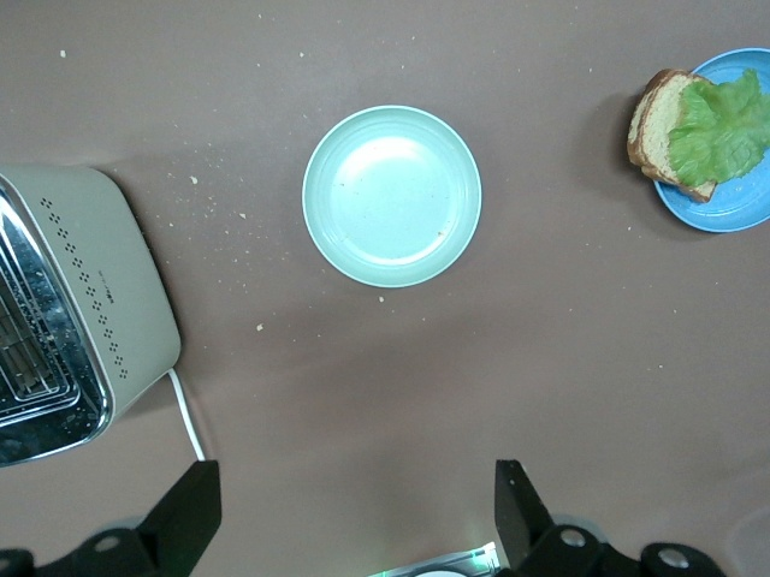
### how much do i slide the jaws over and up or down so they're lined up on the toaster
Report lengths in cm. Number only. Positive means right and up.
(-24.0, 0.9)

### Is the separation between the plate at pixel <391, 189> and the tool tip below 90 centimetres? Reply YES or NO.
YES

### What advance is still needed to bring the fingertips level with the toaster? Report lengths in cm. Number only.
22.3

